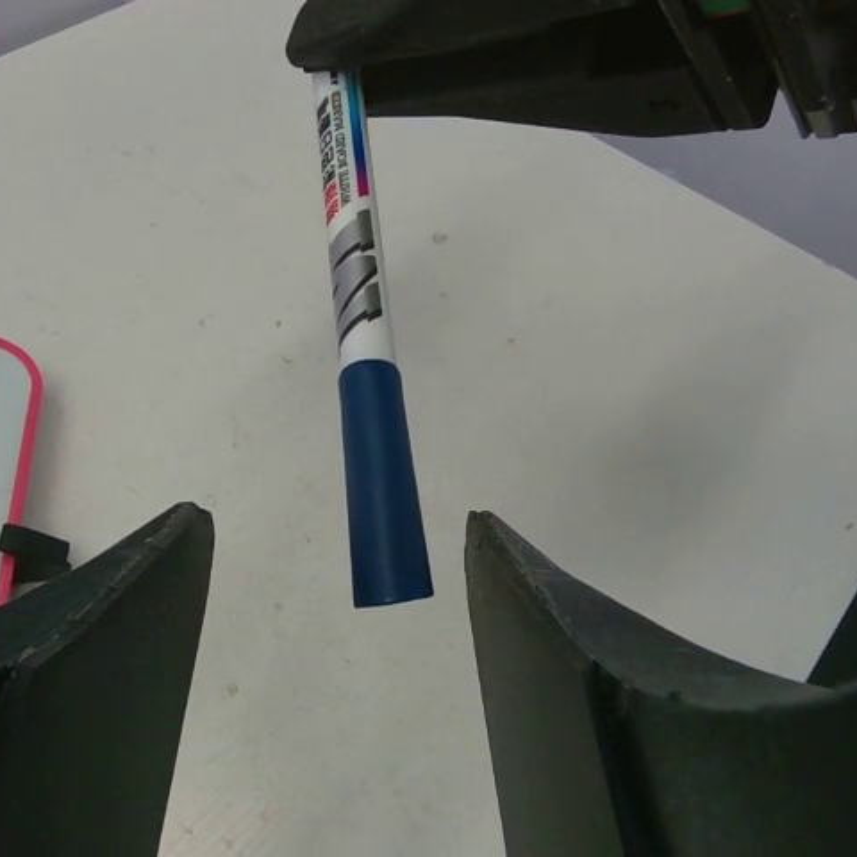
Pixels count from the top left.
Q1. How far must the arm move sideways so the gripper is aligned with the blue marker cap at (388,543)? In inches, please. Leave out the unit. Use signs: + is left.
A1. -0.4

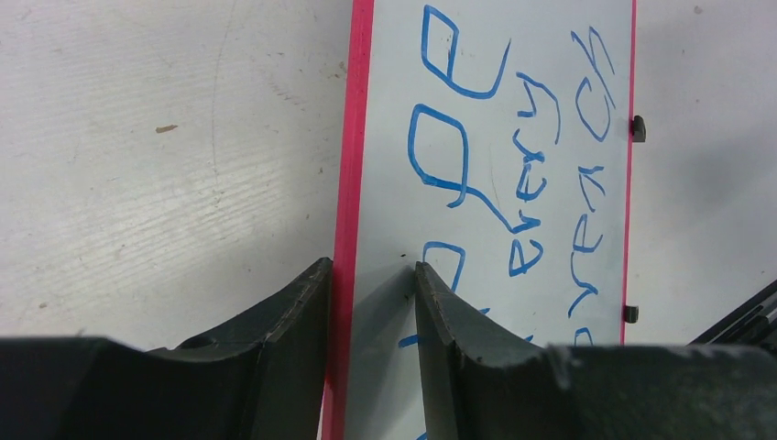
Q2. How far must the arm move sideways so the gripper is aligned with the board at (486,137)? In inches, please. Leave out the unit. Use signs: + is left.
A2. -2.1

